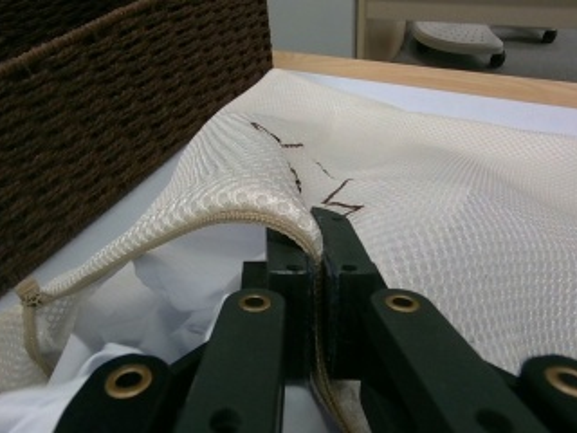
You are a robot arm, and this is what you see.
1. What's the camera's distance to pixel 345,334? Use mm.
I'd estimate 82 mm.
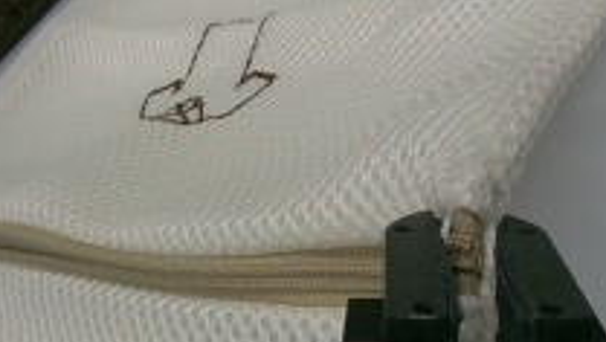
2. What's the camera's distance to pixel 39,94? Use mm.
I'd estimate 313 mm.
